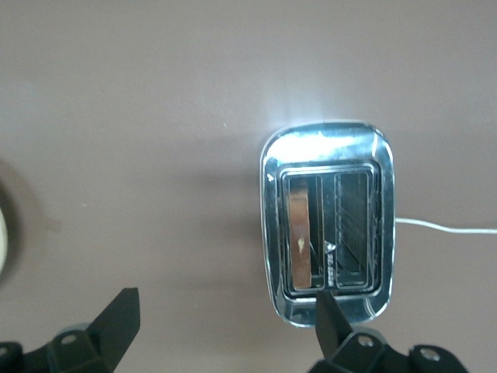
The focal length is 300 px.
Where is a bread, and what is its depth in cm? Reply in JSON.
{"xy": [299, 232], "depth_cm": 31.2}
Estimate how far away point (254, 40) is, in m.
0.49
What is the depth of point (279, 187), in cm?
34.3
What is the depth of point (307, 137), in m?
0.33
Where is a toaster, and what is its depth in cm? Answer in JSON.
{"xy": [326, 140], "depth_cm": 33.3}
